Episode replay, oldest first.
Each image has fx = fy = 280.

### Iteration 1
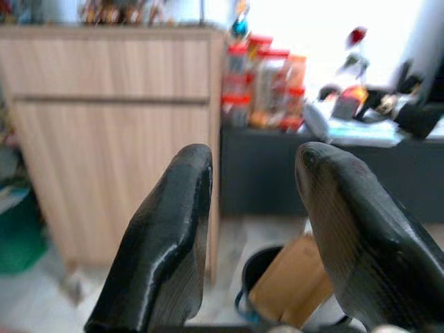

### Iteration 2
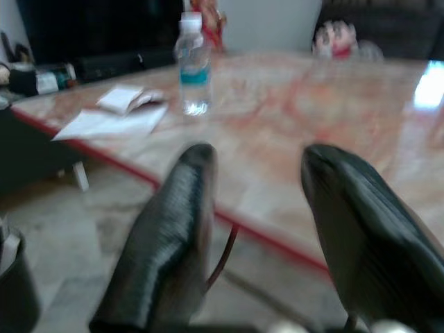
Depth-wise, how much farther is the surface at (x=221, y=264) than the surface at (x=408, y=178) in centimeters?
about 61.2 cm
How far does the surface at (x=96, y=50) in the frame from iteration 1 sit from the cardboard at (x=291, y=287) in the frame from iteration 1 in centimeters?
about 84.8 cm
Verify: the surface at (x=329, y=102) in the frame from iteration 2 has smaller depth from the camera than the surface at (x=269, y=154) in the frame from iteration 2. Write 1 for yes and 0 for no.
0
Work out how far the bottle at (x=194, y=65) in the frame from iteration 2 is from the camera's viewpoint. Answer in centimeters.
about 41.8 cm
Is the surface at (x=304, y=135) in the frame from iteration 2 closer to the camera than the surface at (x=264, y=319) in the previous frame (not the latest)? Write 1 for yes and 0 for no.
1
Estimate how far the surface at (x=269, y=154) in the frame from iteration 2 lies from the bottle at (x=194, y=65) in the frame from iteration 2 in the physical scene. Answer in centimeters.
about 20.0 cm
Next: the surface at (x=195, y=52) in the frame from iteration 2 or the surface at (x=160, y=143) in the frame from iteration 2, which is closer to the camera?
the surface at (x=160, y=143) in the frame from iteration 2
